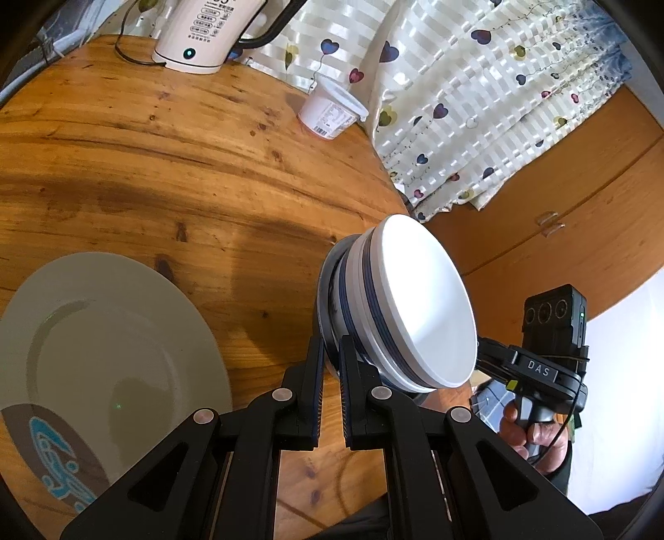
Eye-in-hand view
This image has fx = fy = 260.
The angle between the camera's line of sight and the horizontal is 39°.
